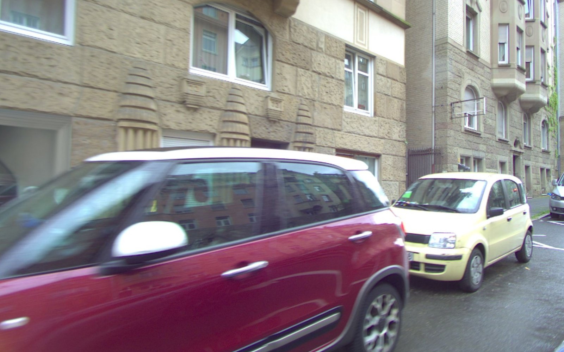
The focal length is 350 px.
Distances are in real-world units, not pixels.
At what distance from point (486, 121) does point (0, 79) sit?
54.1ft

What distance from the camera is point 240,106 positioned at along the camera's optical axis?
7.14 m

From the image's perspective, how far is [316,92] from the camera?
28.4 ft

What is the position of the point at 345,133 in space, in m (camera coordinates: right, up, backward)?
(1.69, 1.09, -9.30)

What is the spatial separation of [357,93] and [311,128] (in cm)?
251

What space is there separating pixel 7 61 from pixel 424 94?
13178mm

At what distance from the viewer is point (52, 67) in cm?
526

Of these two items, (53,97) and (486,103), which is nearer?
(53,97)

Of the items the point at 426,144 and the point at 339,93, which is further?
the point at 426,144

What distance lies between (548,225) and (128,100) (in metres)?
11.1

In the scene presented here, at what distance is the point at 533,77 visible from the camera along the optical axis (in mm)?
18195

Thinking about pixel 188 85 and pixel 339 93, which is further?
pixel 339 93

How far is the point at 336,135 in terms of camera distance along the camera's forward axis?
914cm

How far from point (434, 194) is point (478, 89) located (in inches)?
435

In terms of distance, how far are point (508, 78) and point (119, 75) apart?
1665 centimetres

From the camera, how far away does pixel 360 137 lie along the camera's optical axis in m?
9.69

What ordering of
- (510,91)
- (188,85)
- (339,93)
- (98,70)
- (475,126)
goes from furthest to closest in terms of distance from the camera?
(510,91) > (475,126) > (339,93) > (188,85) > (98,70)

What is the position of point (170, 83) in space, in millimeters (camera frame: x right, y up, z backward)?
(-2014, 1611, -6360)

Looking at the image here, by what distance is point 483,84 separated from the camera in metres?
15.0

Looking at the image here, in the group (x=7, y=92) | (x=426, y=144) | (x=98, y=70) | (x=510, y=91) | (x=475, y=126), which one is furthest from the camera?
(x=510, y=91)

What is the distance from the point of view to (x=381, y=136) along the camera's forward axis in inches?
405

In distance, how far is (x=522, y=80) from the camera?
16.1m

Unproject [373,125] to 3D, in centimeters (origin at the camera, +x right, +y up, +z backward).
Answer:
(268, 143, -1008)
